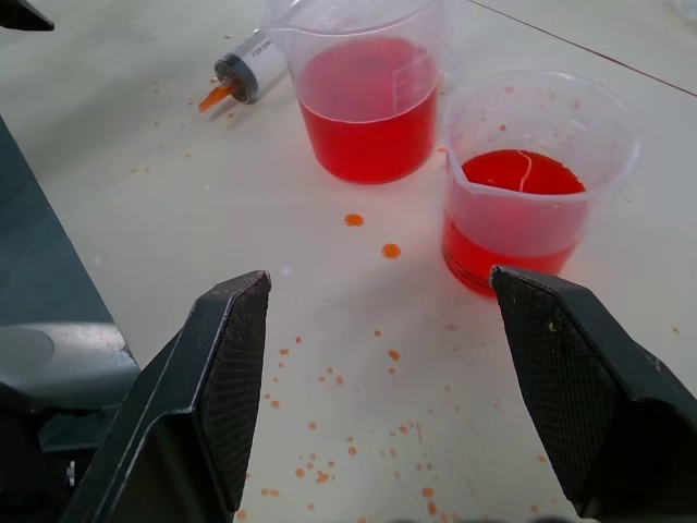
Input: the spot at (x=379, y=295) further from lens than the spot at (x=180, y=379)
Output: Yes
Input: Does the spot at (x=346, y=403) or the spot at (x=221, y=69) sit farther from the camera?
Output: The spot at (x=221, y=69)
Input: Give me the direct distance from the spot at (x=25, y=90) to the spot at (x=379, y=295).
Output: 39.3 centimetres
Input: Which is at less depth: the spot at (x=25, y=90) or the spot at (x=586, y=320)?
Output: The spot at (x=586, y=320)
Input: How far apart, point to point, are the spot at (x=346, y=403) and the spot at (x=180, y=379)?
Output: 16.1 centimetres
